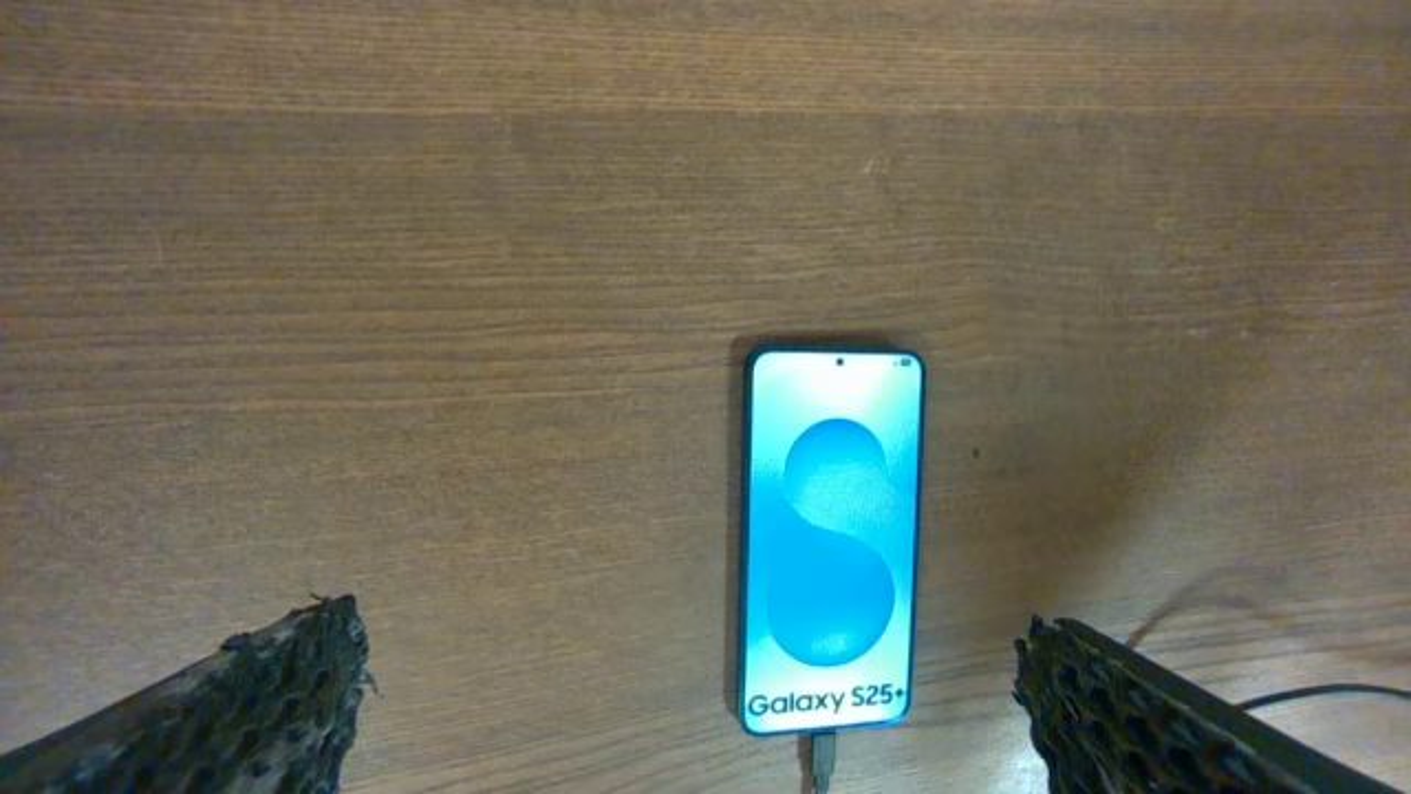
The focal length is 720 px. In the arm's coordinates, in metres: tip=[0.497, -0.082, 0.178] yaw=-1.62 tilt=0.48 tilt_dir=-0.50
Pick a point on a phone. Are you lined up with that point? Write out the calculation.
Phone: at (834, 400)
Where the gripper would land: (598, 469)
Gap right in the image ≈ 0.093 m
Gap up in the image ≈ 0.028 m
Image right, in the arm's axes = (cos(yaw), sin(yaw)) = (cos(-1.62), sin(-1.62)) = (-0.049, -0.999)
Image up, in the arm's axes = (-sin(yaw), cos(yaw)) = (0.999, -0.049)
Move = gap right × image right + gap up × image up = 0.093 × (-0.049, -0.999) + 0.028 × (0.999, -0.049) = (0.023, -0.094) m
Target = tip + move = (0.497, -0.082) + (0.023, -0.094) = (0.520, -0.176) m
Length of the move = √(0.023² + (-0.094)²) = 0.097 m
Lined up (within 0.02 m)? 0.097 ≥ 0.02, so no
